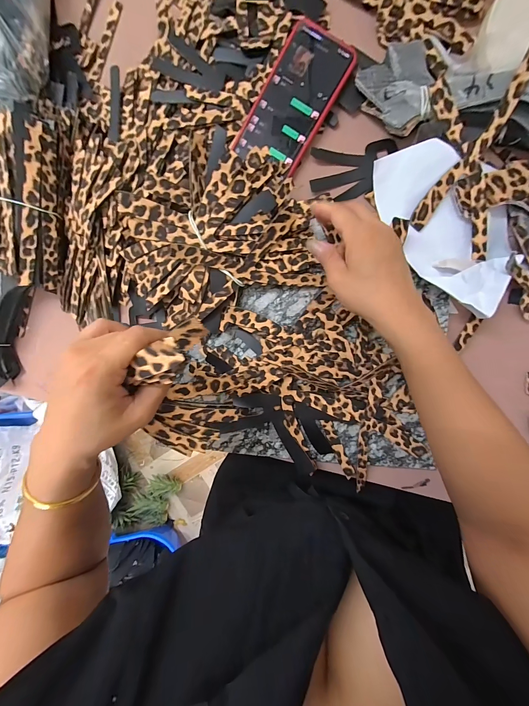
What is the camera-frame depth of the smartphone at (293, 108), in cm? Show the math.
Edge pixels: (318, 24), (242, 159)
True span parallel to the image plane ≈ 17.6 cm
Span in pixels = sqrt((318 - 242)^2 + (159 - 24)^2) = 155 px
Focal length ≈ 270 px
Depth = focal length * true span / span in pixels = 270 * 17.6 / 155 = 30.7 cm
